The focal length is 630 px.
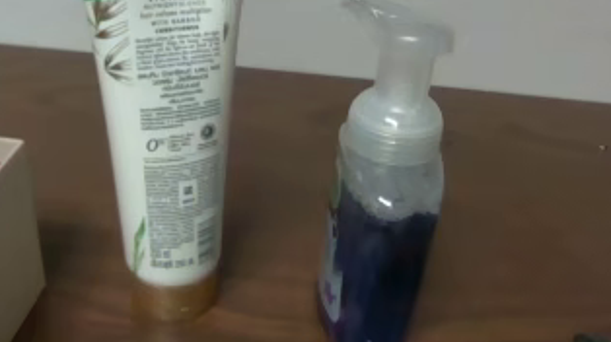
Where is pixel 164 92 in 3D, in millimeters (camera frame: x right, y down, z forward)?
(-60, -33, 263)

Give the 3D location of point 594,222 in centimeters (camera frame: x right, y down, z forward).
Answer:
(19.6, 3.5, 45.1)

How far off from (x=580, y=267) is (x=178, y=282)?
0.825 ft

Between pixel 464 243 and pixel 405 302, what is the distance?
0.418 ft

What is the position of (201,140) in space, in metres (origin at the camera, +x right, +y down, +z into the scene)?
(-0.047, -0.014, 0.281)

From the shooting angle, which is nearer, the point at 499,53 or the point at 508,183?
the point at 508,183

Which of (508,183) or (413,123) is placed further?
(508,183)

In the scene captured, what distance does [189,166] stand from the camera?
11.17 inches

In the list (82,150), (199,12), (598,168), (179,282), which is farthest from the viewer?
(598,168)

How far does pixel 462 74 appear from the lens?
0.614m

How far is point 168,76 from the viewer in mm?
261

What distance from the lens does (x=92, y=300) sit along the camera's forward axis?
0.336 m

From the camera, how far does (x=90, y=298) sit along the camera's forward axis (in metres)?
0.337

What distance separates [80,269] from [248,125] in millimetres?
208

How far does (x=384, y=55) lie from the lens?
0.263 m

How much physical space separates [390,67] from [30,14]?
47.2 cm

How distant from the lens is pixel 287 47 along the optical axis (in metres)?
0.607

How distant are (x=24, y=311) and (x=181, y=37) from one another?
17.2 centimetres

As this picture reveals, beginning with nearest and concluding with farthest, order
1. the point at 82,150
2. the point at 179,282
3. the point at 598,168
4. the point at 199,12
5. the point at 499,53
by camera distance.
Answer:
the point at 199,12 → the point at 179,282 → the point at 82,150 → the point at 598,168 → the point at 499,53

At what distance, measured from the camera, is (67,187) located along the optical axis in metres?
0.421

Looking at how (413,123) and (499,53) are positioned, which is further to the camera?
(499,53)

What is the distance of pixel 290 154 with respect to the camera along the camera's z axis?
489 mm

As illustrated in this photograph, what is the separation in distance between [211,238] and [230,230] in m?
0.086
